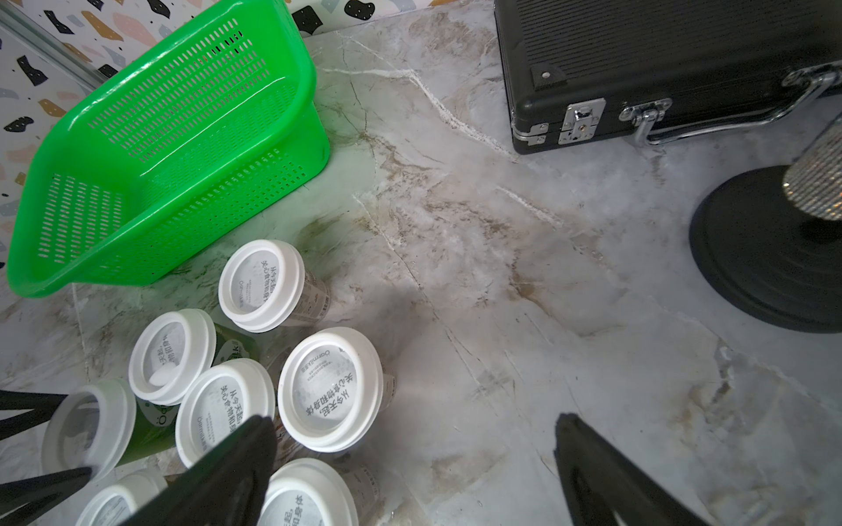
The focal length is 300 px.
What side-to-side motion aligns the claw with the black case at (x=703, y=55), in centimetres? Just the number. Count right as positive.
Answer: 20.1
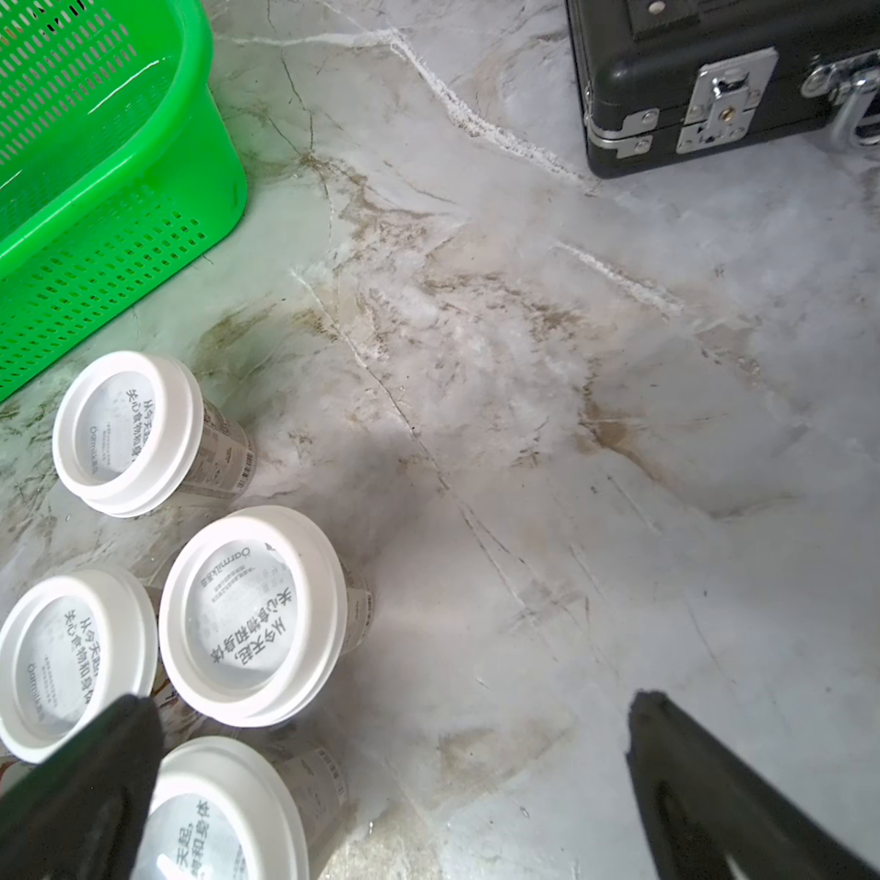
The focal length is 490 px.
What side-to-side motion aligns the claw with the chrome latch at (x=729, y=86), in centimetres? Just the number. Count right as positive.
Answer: 13.5
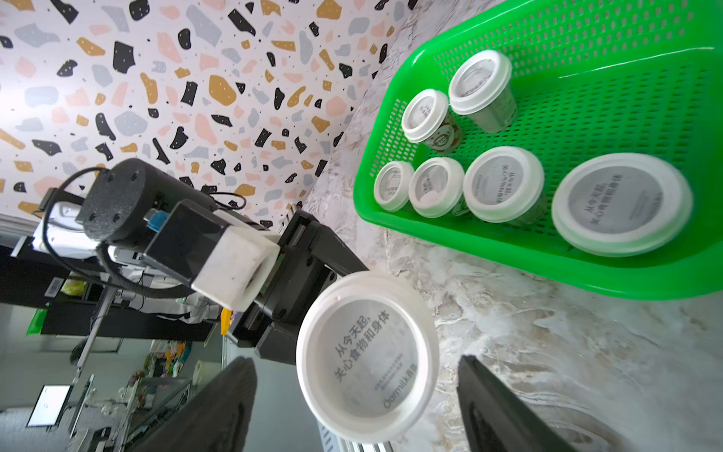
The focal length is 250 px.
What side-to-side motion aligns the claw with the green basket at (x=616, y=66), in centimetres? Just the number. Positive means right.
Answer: 27.2
